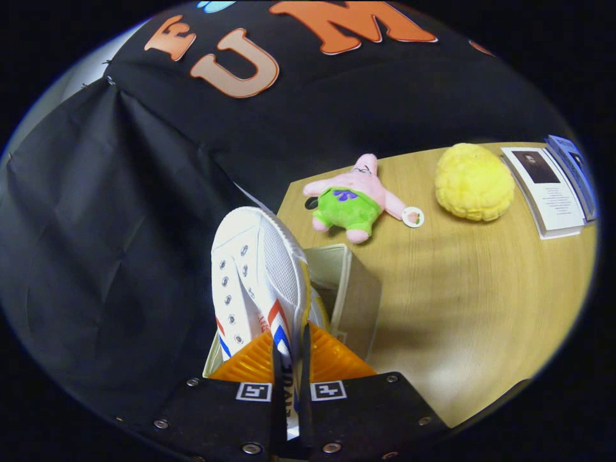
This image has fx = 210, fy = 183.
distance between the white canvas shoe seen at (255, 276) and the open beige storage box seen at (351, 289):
5.2 in.
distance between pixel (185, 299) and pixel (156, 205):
17.4 in.
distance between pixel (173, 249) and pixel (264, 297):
29.4 in.
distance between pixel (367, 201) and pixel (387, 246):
4.3 in.
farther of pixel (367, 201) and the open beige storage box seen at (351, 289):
Pixel (367, 201).
